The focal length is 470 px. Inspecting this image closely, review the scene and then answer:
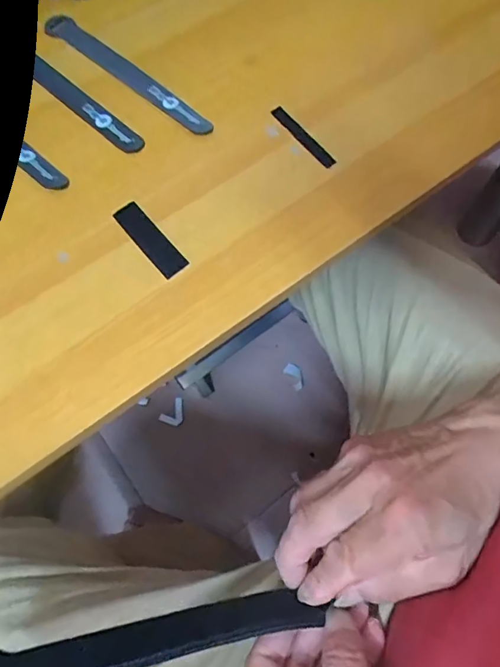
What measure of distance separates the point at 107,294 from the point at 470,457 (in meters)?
0.246

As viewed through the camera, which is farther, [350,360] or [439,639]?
[350,360]

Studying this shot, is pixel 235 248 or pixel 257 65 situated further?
pixel 257 65

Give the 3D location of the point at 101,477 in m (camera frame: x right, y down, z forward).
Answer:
(-0.233, 0.225, 0.738)

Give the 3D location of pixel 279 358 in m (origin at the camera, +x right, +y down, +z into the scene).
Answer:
(0.051, 0.042, 0.801)

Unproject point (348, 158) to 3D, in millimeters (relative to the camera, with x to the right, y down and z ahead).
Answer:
(74, -131, 353)

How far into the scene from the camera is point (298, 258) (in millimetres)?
321

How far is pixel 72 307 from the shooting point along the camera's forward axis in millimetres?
314

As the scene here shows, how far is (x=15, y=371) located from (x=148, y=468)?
0.503m

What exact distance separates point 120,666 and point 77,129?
35.6 cm

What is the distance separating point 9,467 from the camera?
26.7 cm

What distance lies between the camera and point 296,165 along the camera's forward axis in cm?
35.1

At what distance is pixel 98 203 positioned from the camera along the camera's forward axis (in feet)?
1.116

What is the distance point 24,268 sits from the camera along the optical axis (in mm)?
325

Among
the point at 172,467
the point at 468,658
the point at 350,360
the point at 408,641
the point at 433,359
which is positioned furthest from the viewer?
the point at 172,467

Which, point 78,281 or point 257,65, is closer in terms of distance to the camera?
point 78,281

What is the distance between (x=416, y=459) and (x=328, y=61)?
0.319 metres

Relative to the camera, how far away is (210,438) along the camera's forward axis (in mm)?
785

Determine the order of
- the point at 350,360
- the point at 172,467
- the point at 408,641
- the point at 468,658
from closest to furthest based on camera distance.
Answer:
the point at 468,658 < the point at 408,641 < the point at 350,360 < the point at 172,467

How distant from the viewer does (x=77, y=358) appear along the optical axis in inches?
11.81

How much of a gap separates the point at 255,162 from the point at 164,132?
0.075 meters

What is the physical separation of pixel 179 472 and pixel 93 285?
51.9cm

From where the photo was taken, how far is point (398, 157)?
0.353 meters
